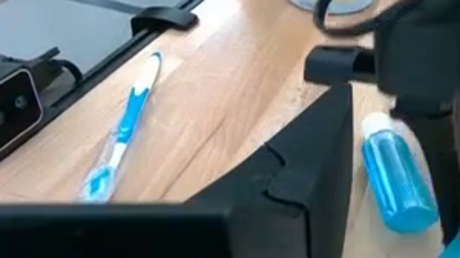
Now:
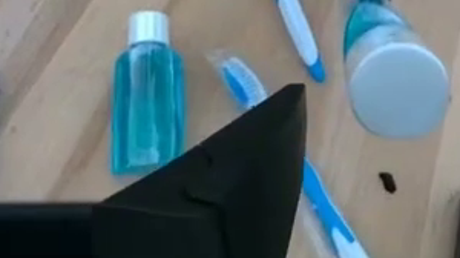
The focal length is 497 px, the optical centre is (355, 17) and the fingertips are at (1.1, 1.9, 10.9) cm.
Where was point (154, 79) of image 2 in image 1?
[397, 154]
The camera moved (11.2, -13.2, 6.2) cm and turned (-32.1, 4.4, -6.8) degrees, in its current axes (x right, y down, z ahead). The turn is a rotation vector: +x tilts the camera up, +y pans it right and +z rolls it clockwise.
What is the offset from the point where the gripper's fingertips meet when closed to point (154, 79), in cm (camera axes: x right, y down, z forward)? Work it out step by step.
In image 1: (397, 154)
Lens distortion: small
With the camera's turn undone = (397, 154) rotated by (32.1, -4.4, 6.8) degrees = (358, -130)
Parallax in y = -130 - 79 = -209 px
Pixels from centre = -130 - 17 = -147 px
Depth = (focal length * move down - pixels from centre * move ahead) / parallax = (497 * (-13.2) - (-147) * 6.2) / (-209) = (-6560.4 - (-911.4)) / (-209) = -5649 / (-209) = 27.0 cm
Right of the camera = (x - centre x) * depth / focal length = (154 - 355) * 27.0 / 497 = -10.9 cm
Down from the camera = (y - centre y) * depth / focal length = (79 - 17) * 27.0 / 497 = 3.4 cm
Offset = (right, down, depth) - fingertips = (-10.9, 3.4, 27.0) - (1.1, 1.9, 10.9) = (-12.0, 1.5, 16.1) cm
Between the fingers? no
